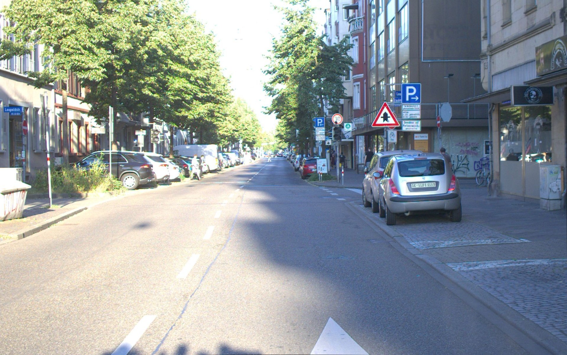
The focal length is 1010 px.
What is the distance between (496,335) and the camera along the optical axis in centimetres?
884

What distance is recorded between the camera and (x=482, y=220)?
22484 millimetres

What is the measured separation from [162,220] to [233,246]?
685cm

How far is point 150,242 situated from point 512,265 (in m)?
6.66

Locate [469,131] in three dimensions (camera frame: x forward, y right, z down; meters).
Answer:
(51.92, 9.61, -2.16)

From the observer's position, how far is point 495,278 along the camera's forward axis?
12726mm

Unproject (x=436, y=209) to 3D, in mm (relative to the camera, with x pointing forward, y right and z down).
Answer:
(21695, 3327, 763)

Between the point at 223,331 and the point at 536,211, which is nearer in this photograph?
the point at 223,331

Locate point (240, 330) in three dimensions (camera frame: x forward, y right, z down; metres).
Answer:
(9.10, -0.37, 1.39)

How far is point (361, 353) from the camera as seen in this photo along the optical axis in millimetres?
8079

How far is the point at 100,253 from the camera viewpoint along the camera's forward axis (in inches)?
636

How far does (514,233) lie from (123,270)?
850cm

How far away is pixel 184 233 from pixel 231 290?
26.1 feet

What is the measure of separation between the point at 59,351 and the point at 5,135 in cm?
4032

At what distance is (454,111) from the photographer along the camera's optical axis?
46.7 metres

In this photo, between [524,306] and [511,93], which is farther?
[511,93]

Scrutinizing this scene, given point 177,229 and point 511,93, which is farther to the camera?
point 511,93

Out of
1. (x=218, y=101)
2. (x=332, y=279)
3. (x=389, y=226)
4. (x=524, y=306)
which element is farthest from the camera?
(x=218, y=101)

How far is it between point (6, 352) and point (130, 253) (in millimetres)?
8085

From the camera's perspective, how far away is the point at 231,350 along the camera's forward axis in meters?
8.18

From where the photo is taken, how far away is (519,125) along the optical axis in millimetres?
29781

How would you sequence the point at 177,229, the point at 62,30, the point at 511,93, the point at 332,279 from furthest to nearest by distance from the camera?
the point at 62,30 > the point at 511,93 > the point at 177,229 > the point at 332,279

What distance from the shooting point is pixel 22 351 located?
8.11 metres
